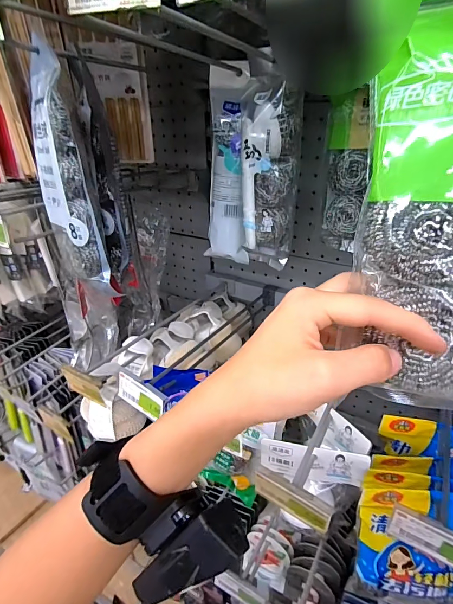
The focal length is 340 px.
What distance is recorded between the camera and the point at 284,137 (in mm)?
426

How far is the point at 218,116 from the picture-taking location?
501 mm

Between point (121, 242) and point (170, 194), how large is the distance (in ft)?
1.326

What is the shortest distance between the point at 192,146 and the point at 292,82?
35.9 cm

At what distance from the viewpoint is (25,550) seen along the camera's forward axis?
0.198 m

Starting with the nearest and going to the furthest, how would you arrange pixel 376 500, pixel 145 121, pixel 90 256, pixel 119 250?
1. pixel 376 500
2. pixel 90 256
3. pixel 119 250
4. pixel 145 121

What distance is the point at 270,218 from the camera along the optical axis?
0.468 meters

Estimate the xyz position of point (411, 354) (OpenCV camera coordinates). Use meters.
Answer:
(0.100, 0.028, 0.186)

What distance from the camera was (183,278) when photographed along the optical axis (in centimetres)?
91.5

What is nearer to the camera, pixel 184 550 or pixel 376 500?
pixel 184 550

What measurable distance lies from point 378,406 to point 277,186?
1.812ft

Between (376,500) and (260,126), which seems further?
(260,126)

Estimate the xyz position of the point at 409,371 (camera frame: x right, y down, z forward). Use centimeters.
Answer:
(10.1, 3.8, 19.0)

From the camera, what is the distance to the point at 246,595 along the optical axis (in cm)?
48.8

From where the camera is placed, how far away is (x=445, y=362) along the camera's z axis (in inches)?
7.28

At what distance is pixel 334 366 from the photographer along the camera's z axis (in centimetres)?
16.5

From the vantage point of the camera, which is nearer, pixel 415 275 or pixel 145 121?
pixel 415 275

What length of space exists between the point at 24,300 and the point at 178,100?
52.3 centimetres

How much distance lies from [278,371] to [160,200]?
73.5 cm

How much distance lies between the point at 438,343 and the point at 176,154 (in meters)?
0.711

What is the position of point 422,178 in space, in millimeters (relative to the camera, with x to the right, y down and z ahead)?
(94, -59, 165)

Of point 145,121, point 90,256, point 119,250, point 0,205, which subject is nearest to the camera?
point 90,256

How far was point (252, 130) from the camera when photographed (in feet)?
1.388
